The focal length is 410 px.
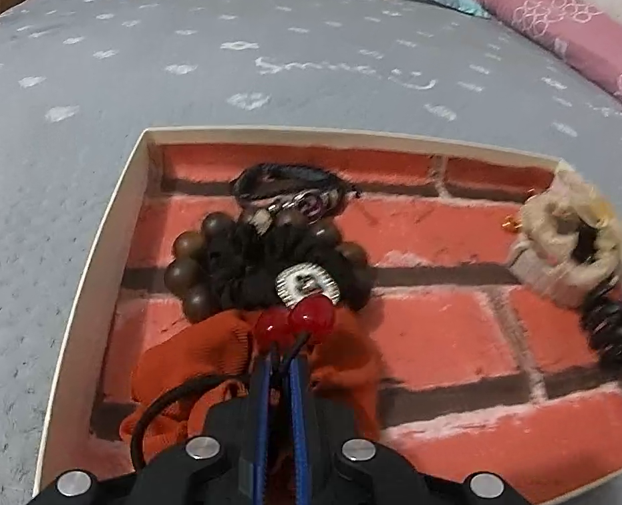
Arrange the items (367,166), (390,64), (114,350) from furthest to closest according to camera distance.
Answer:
1. (390,64)
2. (367,166)
3. (114,350)

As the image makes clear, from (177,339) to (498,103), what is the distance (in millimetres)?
514

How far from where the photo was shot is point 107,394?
15.0 centimetres

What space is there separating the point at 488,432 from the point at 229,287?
0.129 m

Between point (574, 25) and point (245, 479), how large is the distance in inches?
53.36

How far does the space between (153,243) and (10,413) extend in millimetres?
120

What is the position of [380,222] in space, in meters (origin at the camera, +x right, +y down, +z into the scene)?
(0.043, -0.019, 0.255)

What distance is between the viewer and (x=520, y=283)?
0.230m

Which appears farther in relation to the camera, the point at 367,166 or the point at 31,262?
the point at 367,166

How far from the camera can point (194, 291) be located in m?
0.175

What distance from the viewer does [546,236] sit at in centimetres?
20.0

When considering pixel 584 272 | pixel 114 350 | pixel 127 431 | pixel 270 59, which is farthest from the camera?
pixel 270 59

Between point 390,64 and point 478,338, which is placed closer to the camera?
point 478,338

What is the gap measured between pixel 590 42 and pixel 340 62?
0.866 metres

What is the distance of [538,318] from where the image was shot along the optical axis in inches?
8.31

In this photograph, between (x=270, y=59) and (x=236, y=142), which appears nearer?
(x=236, y=142)

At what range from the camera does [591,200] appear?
200 mm

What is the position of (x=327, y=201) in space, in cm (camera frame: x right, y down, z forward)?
(1.0, -3.1, 24.8)

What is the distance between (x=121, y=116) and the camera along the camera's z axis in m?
0.339

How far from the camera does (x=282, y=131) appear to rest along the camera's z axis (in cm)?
26.4

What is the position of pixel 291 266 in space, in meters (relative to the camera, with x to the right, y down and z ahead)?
(-0.008, 0.006, 0.175)

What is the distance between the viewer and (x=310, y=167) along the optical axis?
0.898 ft

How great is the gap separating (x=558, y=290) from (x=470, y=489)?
18.4 centimetres
